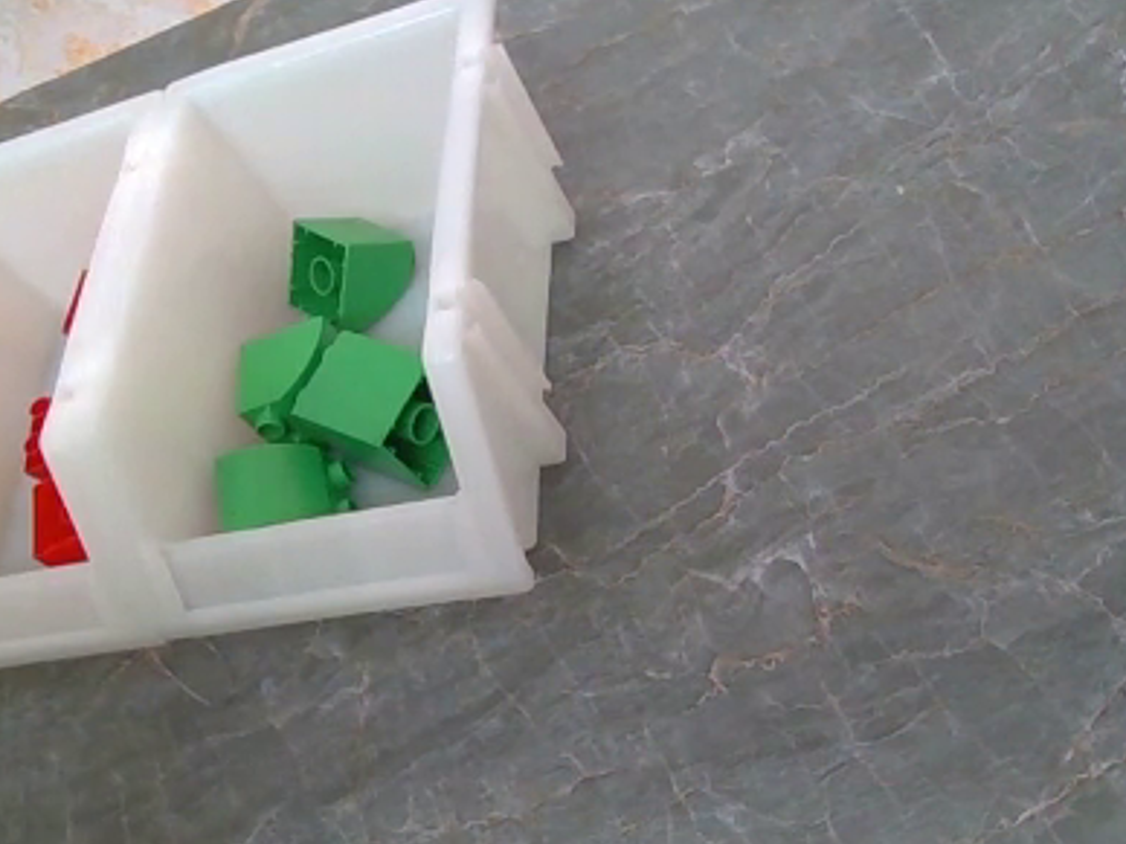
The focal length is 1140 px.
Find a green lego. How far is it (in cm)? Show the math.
Position in the image: (364, 401)
Edge pixels: (358, 462), (408, 351)
Size in pixels = √((408 - 358)² + (462 - 351)²) = 122 px
Actual size ≈ 3.7 cm
Depth = focal length × actual size / size in pixels = 1140 × 3.7 / 122 = 34.6 cm
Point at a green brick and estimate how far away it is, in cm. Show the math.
Position in the image: (268, 482)
Edge pixels: (218, 493), (347, 470)
Size in pixels = √((347 - 218)² + (493 - 470)²) = 131 px
Actual size ≈ 4.0 cm
Depth = focal length × actual size / size in pixels = 1140 × 4.0 / 131 = 34.8 cm
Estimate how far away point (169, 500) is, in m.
0.328
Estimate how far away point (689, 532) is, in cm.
32.2
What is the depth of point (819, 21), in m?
0.397
